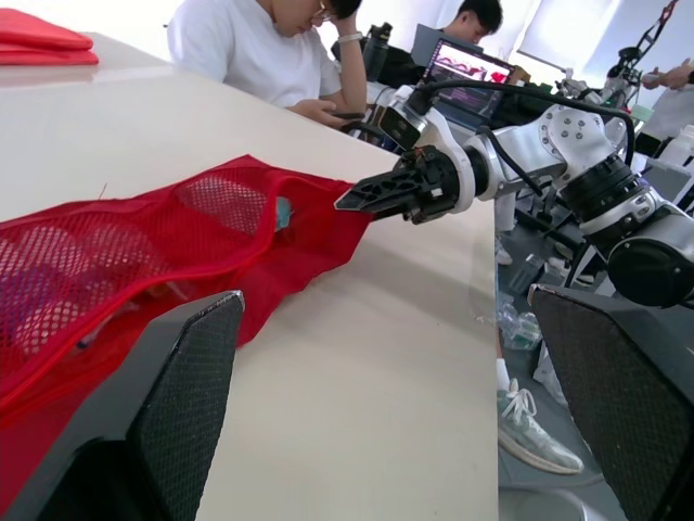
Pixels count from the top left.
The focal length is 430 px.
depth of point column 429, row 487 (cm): 22.5
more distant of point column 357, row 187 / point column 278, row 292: point column 357, row 187
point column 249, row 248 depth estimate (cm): 29.4
